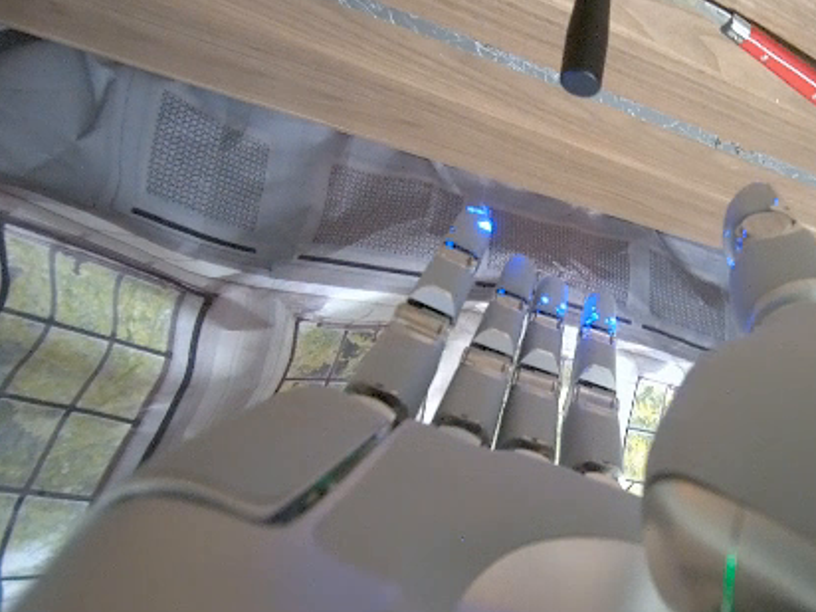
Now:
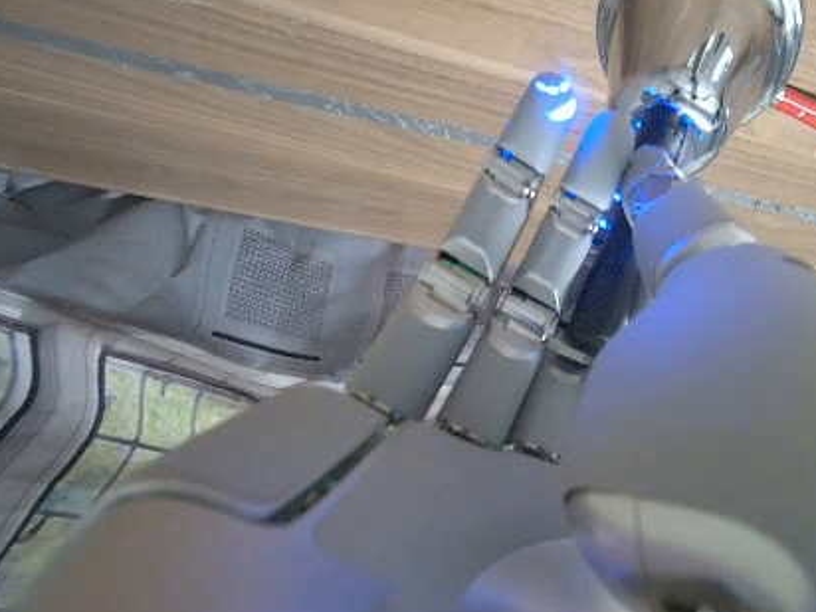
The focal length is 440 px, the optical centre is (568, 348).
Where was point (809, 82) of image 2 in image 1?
[776, 23]
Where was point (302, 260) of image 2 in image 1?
[233, 138]
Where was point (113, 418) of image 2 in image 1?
[21, 293]
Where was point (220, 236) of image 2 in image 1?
[134, 97]
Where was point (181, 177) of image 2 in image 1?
[76, 18]
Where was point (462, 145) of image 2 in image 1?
[407, 33]
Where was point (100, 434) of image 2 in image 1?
[7, 308]
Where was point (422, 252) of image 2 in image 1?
[372, 146]
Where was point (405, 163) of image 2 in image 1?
[345, 43]
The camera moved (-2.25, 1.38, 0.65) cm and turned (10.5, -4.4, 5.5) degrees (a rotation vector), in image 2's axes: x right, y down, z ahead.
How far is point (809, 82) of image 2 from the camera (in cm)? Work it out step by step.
Match in image 1: (776, 23)
Lens distortion: small, but non-square pixels can throw off triangulation
Depth by eye ~ 29.2 cm
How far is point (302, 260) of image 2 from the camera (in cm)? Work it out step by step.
Match in image 1: (233, 138)
Lens distortion: small, but non-square pixels can throw off triangulation
Depth by eye ~ 57.6 cm
